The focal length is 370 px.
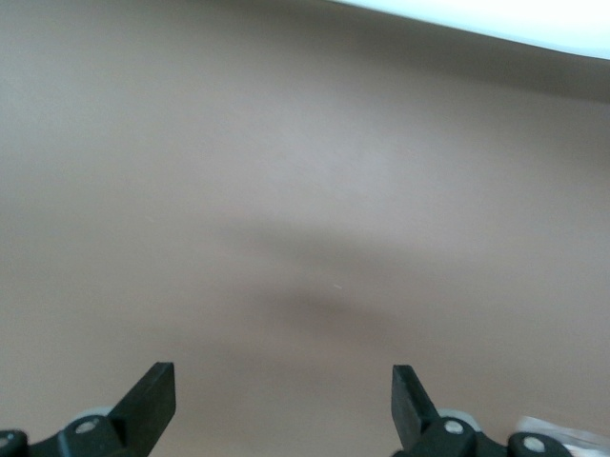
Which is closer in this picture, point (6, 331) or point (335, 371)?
point (335, 371)

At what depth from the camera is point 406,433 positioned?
0.128 m

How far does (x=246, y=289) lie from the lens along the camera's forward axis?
0.506 m

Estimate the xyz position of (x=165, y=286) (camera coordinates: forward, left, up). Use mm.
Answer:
(516, 200, -75)

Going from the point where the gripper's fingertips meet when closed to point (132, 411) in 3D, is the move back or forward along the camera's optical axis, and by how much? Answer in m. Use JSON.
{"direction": "back", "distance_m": 0.050}

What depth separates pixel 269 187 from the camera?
0.489 m

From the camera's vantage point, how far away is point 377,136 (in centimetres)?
47.1

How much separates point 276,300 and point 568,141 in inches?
16.57

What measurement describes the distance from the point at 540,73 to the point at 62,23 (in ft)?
2.038

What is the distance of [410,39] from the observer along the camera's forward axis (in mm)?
455

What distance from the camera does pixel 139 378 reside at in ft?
1.747

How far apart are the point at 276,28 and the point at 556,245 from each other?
45.0cm

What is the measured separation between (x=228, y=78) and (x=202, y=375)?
1.346 feet

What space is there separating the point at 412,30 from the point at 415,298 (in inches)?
13.35

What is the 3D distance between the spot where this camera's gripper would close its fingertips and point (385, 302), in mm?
347

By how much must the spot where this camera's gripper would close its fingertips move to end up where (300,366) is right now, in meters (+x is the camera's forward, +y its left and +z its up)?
(0.346, 0.000, -0.123)

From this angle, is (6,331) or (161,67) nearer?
(161,67)

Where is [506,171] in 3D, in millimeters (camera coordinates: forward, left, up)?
(461, -250, 77)

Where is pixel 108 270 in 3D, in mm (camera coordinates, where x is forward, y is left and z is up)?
(521, 284, -54)

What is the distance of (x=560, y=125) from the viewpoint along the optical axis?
450mm

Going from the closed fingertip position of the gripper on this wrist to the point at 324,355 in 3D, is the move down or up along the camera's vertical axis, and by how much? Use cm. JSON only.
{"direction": "down", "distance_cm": 10.6}

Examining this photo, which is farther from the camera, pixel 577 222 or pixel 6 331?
pixel 6 331

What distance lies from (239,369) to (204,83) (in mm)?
393

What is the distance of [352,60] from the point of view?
18.27 inches

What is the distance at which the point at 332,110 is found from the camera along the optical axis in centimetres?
47.3
